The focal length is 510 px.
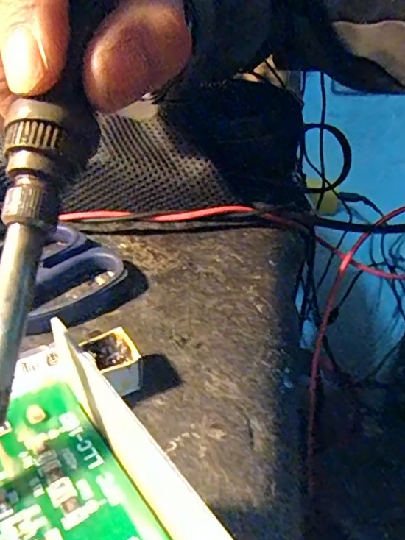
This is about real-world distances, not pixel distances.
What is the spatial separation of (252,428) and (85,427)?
0.094 m

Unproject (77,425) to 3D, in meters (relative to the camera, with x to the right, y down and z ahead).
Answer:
(-0.030, 0.037, 0.122)

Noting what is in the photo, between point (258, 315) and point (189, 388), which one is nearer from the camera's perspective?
point (189, 388)

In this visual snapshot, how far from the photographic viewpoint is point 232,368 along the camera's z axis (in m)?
0.221

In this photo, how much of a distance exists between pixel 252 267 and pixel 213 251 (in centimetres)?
2.5

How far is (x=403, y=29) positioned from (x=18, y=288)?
0.844ft

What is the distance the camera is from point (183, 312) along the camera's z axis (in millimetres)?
249

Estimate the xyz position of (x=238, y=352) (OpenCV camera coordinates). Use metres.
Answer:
(0.015, 0.035, 0.228)

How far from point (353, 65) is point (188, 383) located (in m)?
0.250

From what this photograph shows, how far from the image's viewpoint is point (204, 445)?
191 mm

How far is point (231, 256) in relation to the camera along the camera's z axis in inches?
11.28

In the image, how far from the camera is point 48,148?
0.354 feet

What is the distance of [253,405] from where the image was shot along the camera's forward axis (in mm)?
208

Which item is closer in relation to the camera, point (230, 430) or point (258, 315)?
point (230, 430)

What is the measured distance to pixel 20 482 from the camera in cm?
10.8

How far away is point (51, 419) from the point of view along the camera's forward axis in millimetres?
122

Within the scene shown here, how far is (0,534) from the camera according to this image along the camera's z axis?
0.326ft

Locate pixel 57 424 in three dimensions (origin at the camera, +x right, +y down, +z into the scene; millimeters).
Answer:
(-35, 37, 122)

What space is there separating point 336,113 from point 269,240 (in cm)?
43.2
